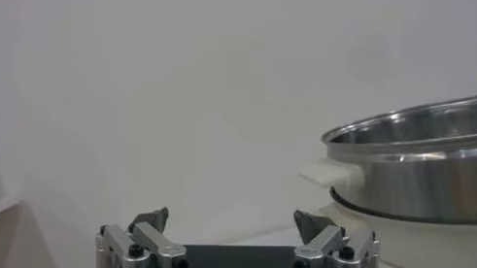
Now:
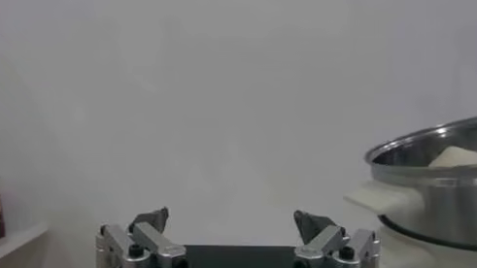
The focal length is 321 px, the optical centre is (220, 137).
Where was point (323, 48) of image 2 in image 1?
[297, 33]
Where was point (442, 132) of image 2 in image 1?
[395, 118]
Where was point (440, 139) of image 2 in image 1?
[394, 124]
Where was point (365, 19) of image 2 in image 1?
[338, 7]
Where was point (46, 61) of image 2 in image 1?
[18, 32]
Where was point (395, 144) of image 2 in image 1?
[353, 127]
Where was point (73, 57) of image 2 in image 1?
[47, 30]
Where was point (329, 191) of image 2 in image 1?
[296, 172]
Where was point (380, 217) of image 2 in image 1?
[331, 192]
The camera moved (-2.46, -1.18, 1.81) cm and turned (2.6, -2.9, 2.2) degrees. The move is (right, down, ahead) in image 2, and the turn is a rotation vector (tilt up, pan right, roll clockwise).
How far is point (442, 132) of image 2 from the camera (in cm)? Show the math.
Same point in image 1: (395, 118)
Lens distortion: small
Corrected for the turn = (395, 118) rotated by (-2.6, 2.9, -2.2) degrees = (416, 125)
Shift in x = 416 − 442 = -26 px
Pixels from centre = 416 − 220 = 196 px
Depth = (focal length × move right − pixels from centre × move ahead) ÷ shift = (321 × (-2.46) − 196 × 1.81) ÷ (-26) = (-789.66 − 354.76) ÷ (-26) = -1144.42 ÷ (-26) = 44.0 cm
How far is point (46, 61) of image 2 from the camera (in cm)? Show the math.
Same point in image 1: (18, 32)
Lens distortion: small
Corrected for the turn = (18, 32) rotated by (-2.6, 2.9, -2.2) degrees = (39, 58)
Shift in x = 39 − 46 = -7 px, too small to triangulate
Estimated depth ≈ 66.9 cm
